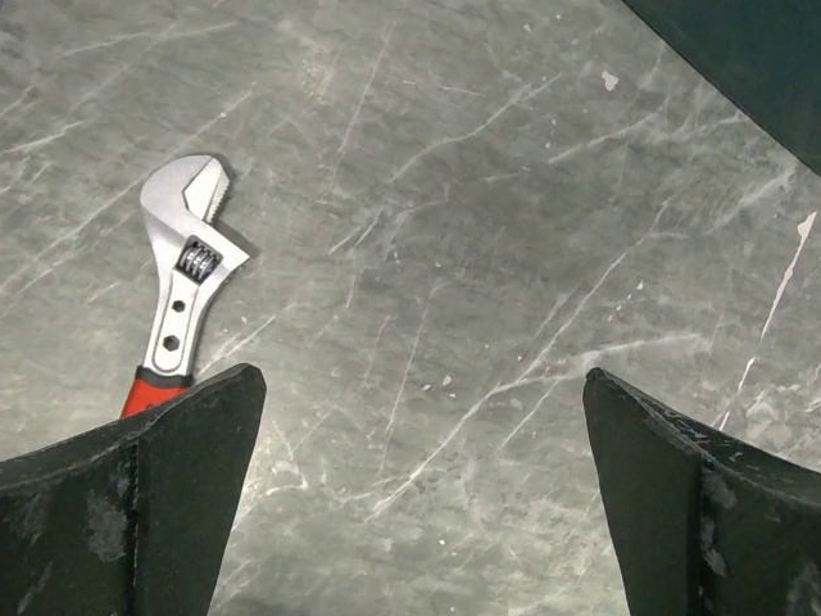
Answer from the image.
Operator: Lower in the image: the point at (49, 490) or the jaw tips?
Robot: The point at (49, 490)
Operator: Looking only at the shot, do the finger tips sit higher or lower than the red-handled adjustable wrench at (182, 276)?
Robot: Lower
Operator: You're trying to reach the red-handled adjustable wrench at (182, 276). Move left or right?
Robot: Left
